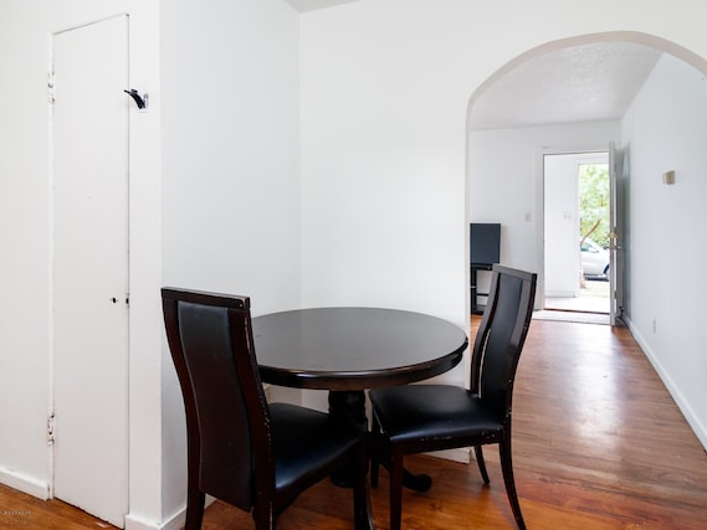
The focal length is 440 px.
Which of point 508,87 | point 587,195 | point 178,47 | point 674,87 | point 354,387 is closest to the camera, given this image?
point 354,387

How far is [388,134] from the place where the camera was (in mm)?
2326

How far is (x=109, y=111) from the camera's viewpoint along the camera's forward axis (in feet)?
5.57

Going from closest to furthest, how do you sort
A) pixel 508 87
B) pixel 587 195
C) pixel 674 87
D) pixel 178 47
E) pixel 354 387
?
pixel 354 387 < pixel 178 47 < pixel 674 87 < pixel 508 87 < pixel 587 195

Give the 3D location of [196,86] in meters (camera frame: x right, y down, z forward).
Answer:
(-0.63, -0.72, 1.76)

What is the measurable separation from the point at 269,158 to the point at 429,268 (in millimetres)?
995

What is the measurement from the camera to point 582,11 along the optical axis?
1.97 metres

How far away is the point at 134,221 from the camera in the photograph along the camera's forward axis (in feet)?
5.44

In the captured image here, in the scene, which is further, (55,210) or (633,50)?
(633,50)

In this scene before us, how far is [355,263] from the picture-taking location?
244 centimetres

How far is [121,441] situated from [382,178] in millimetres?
1689

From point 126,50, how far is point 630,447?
3006 millimetres

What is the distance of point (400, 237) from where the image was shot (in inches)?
91.5

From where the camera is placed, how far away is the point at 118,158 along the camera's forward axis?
1.69 metres

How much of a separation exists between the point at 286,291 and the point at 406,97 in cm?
120

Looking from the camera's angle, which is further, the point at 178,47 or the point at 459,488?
the point at 459,488

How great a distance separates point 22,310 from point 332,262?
146 centimetres

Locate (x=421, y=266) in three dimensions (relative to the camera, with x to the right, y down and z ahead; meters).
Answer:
(0.35, 0.01, 2.28)

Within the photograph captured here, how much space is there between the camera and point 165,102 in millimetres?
1620

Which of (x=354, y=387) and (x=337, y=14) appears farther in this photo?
(x=337, y=14)

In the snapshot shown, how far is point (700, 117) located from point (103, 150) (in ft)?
10.1

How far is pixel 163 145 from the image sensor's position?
1610 mm

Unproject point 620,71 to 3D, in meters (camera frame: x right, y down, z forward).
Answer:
(2.30, -1.67, 3.79)
